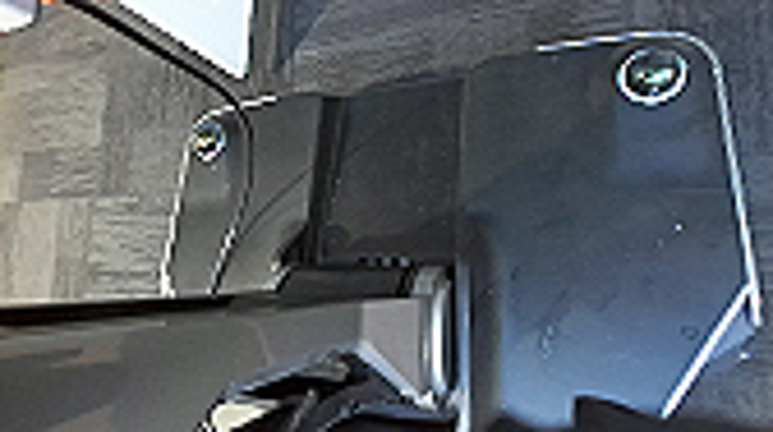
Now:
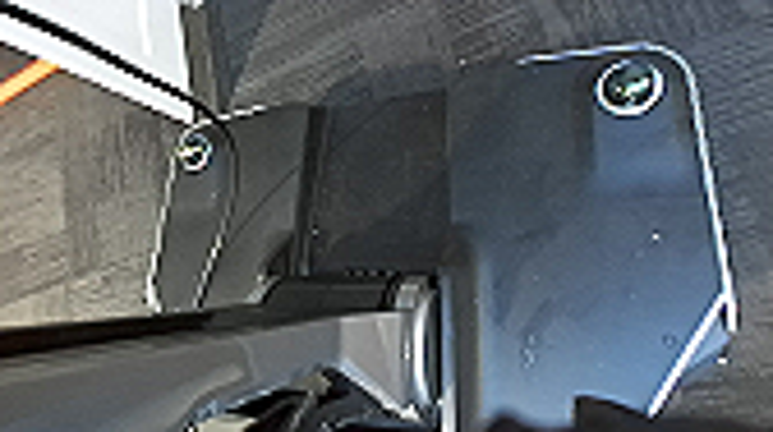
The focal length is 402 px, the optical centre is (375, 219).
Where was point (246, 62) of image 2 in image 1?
[310, 28]
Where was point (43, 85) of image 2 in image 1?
out of view
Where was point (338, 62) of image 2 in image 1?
[403, 51]
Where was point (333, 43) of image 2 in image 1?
[406, 27]
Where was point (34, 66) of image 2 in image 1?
out of view
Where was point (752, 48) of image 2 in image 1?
out of view
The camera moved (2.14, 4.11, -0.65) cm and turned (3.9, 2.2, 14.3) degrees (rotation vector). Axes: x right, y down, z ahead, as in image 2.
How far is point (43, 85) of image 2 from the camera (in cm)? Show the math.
In image 1: out of view, so can't triangulate
Estimated depth ≈ 112.0 cm
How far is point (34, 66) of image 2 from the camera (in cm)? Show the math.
In image 1: out of view, so can't triangulate
Estimated depth ≈ 110.4 cm
